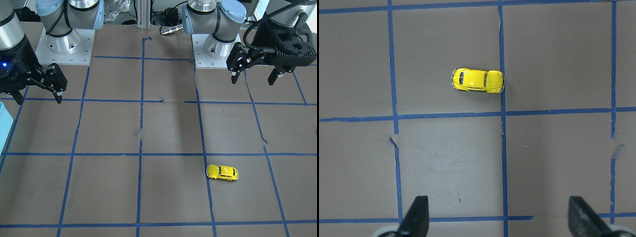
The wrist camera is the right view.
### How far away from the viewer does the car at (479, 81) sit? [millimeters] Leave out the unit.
465

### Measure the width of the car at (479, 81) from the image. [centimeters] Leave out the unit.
4.3

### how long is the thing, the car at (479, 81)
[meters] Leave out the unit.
0.111

